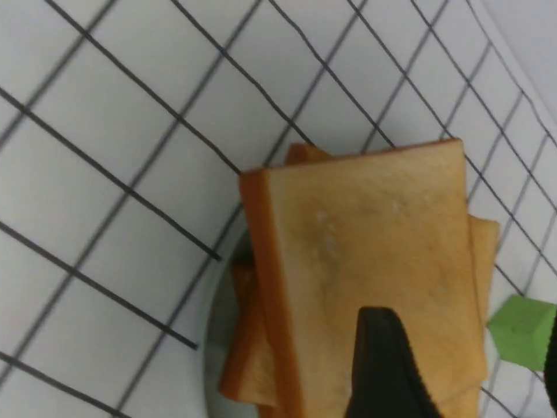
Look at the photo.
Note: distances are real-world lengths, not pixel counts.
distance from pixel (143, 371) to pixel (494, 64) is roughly 12.1in
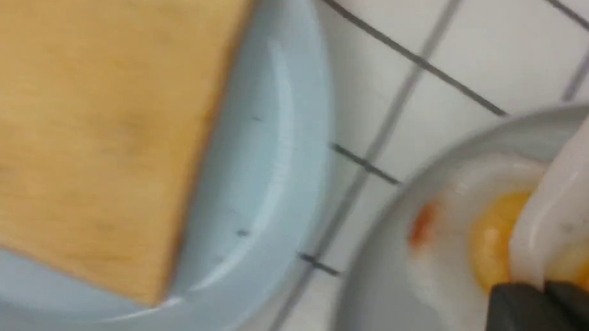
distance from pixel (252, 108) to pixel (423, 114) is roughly 2.4in
